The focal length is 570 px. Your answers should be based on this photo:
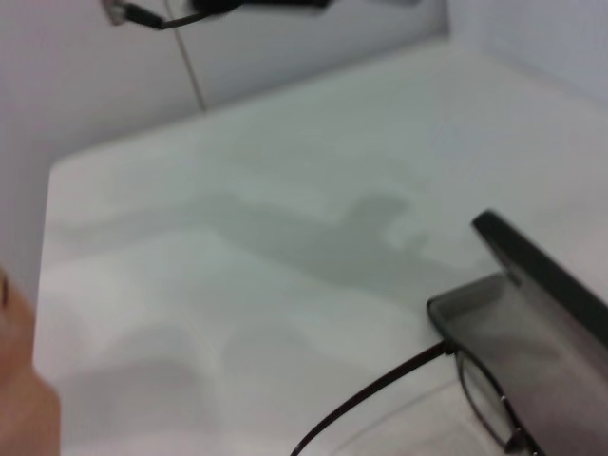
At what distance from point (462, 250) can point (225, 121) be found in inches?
16.64

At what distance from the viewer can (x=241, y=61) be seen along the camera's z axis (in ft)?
2.775

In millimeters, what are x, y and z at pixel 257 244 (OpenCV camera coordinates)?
(-54, 15, 584)

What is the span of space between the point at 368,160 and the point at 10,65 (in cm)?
49.2

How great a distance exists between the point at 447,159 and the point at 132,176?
39.5 centimetres

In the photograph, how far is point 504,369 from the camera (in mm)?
403

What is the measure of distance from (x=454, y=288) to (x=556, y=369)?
0.105 m

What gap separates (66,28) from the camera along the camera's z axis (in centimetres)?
75.9

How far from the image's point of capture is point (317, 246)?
0.561 m

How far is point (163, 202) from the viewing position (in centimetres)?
68.0

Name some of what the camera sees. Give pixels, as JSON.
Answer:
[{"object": "glasses", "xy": [475, 389]}, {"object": "case", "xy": [541, 286]}]

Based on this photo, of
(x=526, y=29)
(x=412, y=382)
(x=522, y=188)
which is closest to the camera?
(x=412, y=382)

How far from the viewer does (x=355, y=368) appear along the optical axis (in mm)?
440

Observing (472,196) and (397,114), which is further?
(397,114)

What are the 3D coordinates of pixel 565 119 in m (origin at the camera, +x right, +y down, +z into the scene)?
(0.281, -0.121, 0.639)

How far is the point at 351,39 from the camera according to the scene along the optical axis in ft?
2.855

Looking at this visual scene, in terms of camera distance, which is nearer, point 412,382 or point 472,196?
point 412,382

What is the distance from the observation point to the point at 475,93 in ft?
2.395
